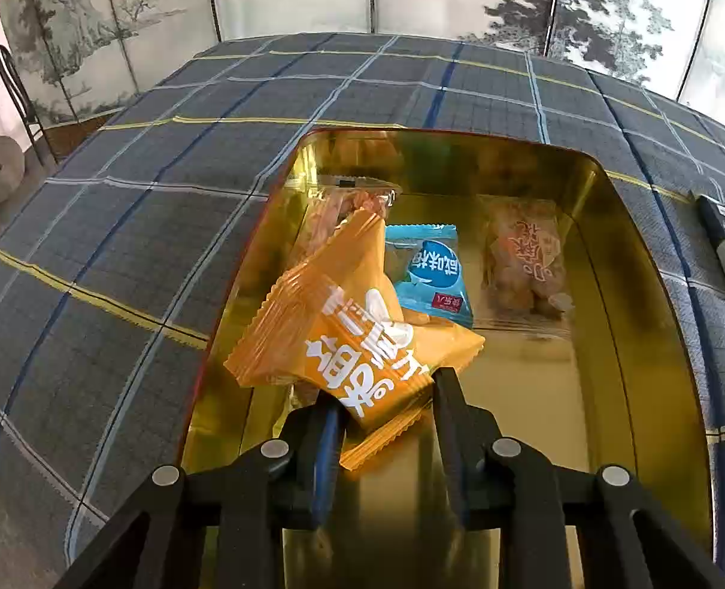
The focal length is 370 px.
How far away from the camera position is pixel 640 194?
0.768 feet

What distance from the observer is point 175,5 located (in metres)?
0.826

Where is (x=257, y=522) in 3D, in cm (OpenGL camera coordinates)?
(-1.9, -4.1, -5.5)

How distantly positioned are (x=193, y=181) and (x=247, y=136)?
71 mm

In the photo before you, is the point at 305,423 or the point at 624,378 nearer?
the point at 305,423

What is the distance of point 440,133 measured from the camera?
0.626 feet

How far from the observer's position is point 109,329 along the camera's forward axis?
0.605 ft

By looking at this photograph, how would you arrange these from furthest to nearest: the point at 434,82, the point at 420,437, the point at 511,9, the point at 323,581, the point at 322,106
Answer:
the point at 511,9 > the point at 434,82 > the point at 322,106 > the point at 420,437 > the point at 323,581

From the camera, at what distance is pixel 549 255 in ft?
0.559

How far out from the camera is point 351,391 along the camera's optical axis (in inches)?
3.74

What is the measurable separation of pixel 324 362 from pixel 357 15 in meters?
1.116

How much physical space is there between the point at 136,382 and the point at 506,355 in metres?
0.188

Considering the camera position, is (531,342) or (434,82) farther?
(434,82)

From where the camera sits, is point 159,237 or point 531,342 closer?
point 531,342

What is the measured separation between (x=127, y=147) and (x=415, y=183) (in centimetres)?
32.3

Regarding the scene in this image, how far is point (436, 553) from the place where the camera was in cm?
11.5

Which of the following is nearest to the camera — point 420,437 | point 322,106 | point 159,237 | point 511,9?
point 420,437

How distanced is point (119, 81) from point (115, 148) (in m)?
1.302

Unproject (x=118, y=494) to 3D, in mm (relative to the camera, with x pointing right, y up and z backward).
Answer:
(-119, -95, -128)

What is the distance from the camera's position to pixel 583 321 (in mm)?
170

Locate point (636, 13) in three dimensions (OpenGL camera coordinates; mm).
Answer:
(723, 766, -561)

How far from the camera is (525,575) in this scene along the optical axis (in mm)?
40

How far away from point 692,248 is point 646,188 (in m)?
0.072
